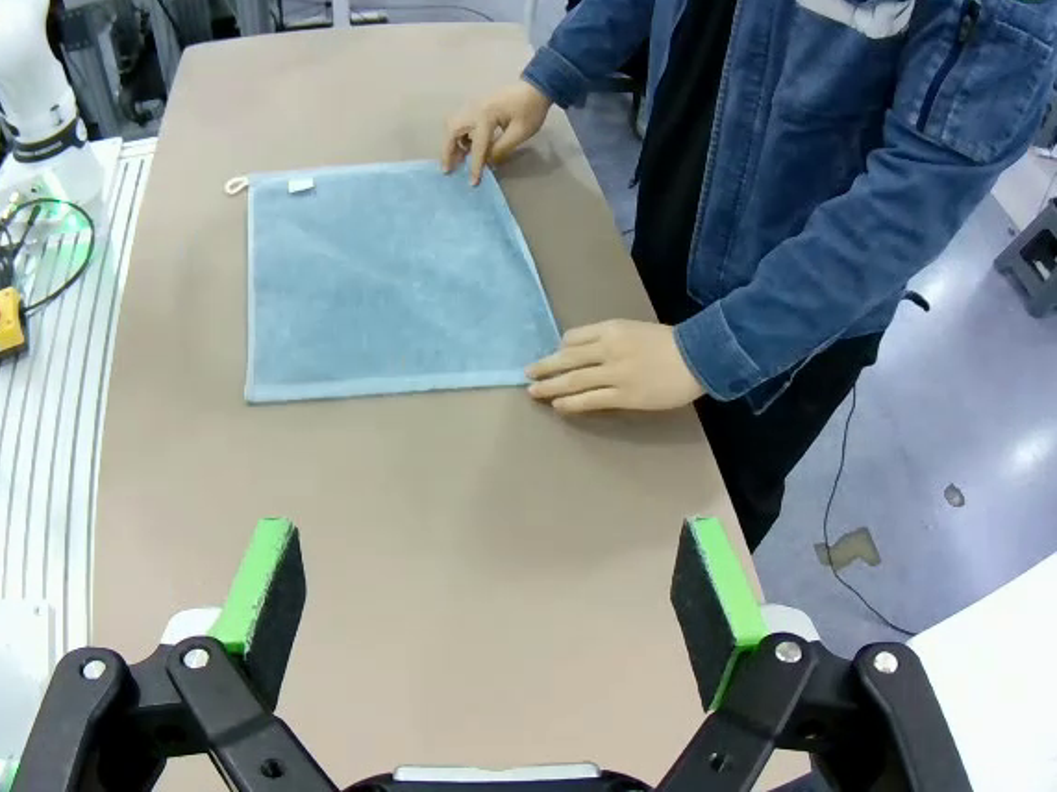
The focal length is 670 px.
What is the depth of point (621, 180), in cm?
225.9
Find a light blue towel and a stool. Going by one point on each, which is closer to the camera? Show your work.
Light blue towel: at (397, 284), depth ≈ 72.8 cm
Stool: at (1030, 259), depth ≈ 212.1 cm
Comparison: 72.8 < 212.1
Closer to the camera: light blue towel
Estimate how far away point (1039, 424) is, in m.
1.76
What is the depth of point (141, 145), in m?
1.07
